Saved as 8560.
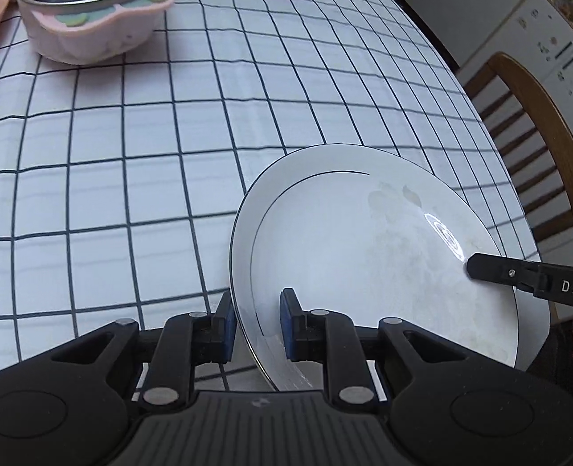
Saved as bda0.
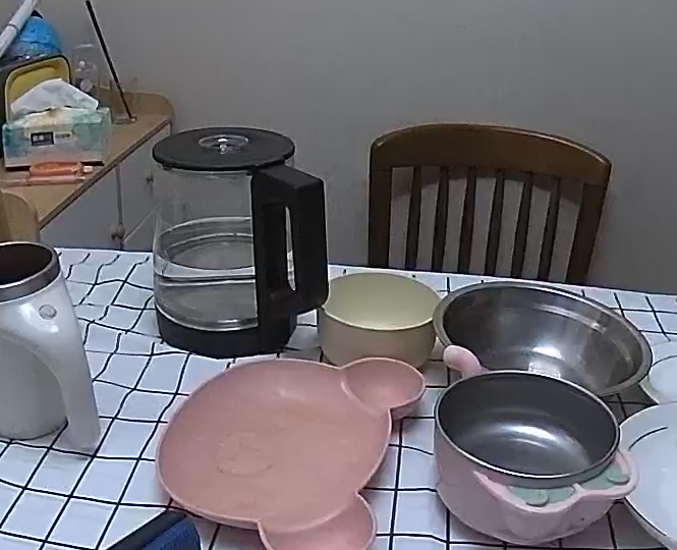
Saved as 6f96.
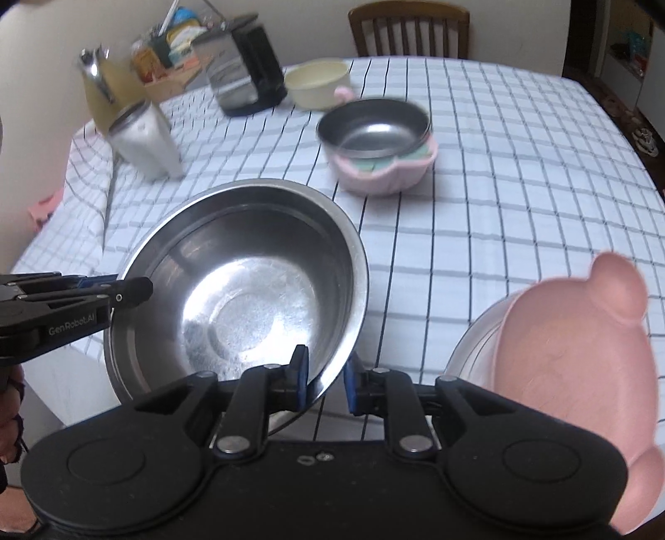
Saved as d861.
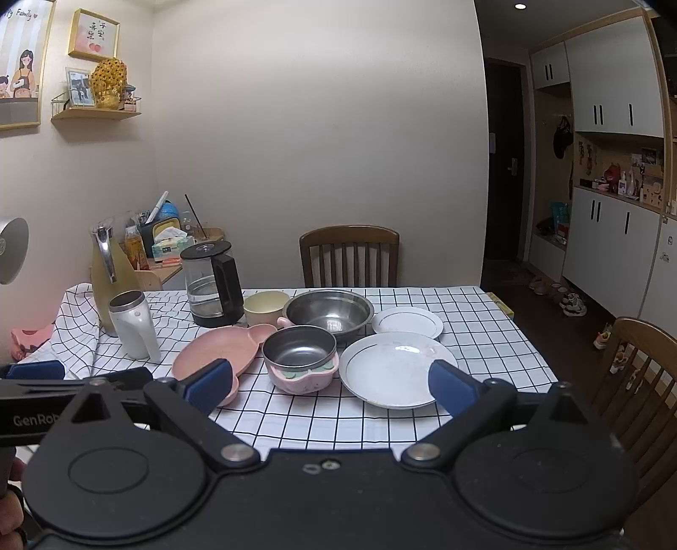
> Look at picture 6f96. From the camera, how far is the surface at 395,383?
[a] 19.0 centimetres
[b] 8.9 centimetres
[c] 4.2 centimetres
b
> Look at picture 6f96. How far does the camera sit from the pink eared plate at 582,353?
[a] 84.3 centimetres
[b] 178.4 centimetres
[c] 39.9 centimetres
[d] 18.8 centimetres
d
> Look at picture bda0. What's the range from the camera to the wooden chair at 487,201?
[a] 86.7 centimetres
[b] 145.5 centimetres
b
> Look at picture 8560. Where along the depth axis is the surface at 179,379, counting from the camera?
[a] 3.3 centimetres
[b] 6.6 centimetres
b
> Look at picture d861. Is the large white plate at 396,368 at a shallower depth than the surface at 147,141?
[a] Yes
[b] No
a
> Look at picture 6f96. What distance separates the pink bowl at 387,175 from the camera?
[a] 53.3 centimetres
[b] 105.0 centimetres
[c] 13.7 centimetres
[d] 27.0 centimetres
d
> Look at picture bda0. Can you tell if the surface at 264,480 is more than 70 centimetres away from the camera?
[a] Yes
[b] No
b
